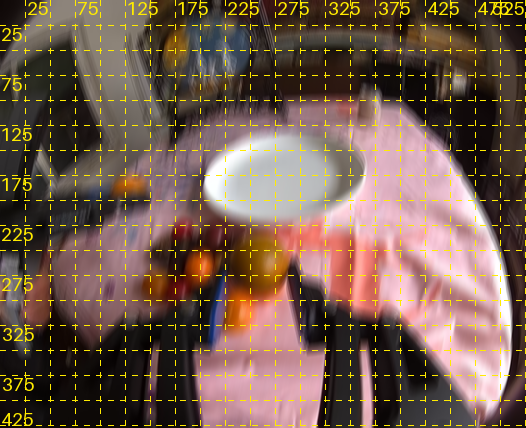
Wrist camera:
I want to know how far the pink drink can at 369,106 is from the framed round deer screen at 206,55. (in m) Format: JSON {"result_m": 0.500}
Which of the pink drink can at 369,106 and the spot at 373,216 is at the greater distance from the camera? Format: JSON {"result": "pink drink can at 369,106"}
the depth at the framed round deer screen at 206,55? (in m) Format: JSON {"result_m": 0.470}
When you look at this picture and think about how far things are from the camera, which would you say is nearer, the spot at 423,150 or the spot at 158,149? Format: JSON {"result": "spot at 423,150"}
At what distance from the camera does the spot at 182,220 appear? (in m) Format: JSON {"result_m": 0.314}
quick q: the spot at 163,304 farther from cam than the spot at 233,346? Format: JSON {"result": true}
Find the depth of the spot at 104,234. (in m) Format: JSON {"result_m": 0.334}
